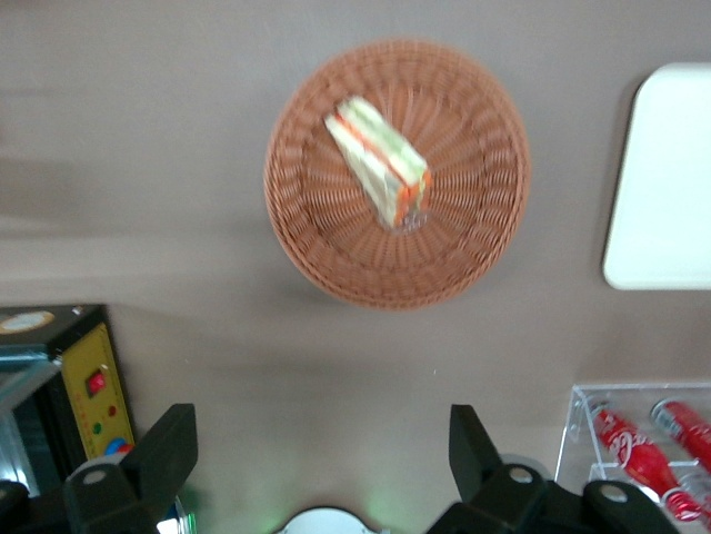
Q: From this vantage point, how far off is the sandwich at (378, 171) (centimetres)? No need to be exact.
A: Close to 42 centimetres.
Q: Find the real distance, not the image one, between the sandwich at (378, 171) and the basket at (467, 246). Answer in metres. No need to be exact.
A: 0.17 metres or so.
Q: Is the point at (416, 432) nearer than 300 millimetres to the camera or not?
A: Nope
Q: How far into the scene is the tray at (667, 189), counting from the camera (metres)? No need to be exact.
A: About 0.53 metres.
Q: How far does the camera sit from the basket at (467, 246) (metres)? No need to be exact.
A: It's roughly 0.53 metres from the lens.
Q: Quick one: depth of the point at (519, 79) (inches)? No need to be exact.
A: I'd estimate 19 inches.
